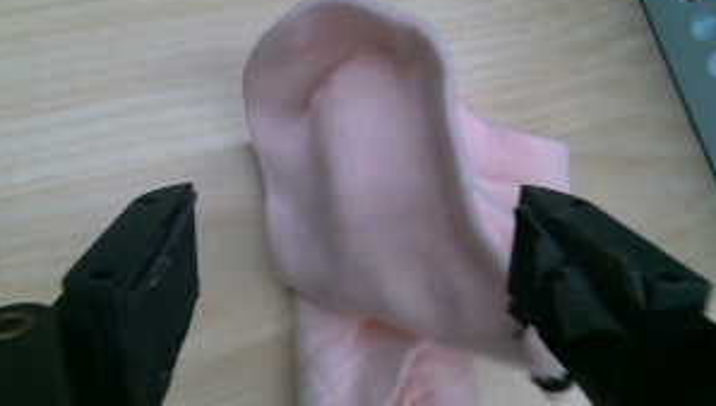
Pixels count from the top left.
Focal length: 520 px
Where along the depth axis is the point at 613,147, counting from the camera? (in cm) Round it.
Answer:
21
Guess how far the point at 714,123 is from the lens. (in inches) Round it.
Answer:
8
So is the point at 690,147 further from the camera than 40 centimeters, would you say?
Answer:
no
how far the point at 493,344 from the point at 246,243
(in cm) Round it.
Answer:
8
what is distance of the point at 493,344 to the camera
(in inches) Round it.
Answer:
5
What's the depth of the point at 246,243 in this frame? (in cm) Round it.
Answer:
17
